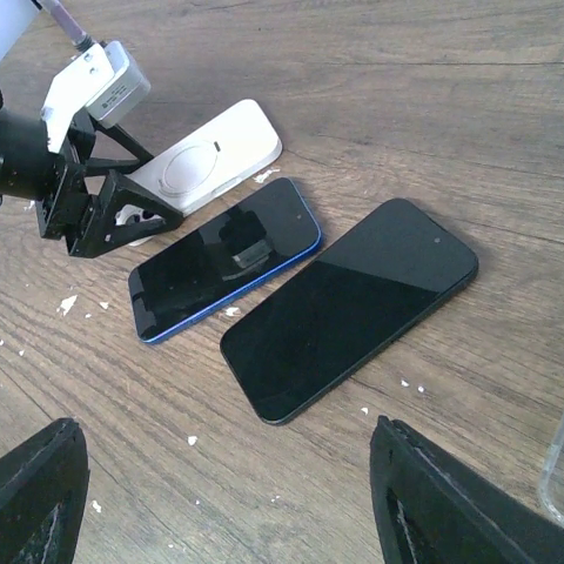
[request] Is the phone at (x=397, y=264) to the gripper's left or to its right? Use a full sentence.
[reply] Relative to my fingers, the phone at (x=397, y=264) is on my right.
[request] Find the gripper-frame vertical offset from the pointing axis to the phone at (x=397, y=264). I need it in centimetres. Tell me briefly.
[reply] You'd move 3.0 centimetres down.
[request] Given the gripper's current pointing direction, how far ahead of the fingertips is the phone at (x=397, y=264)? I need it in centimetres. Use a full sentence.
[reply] The along-axis distance from the fingertips to the phone at (x=397, y=264) works out to 16.9 centimetres.
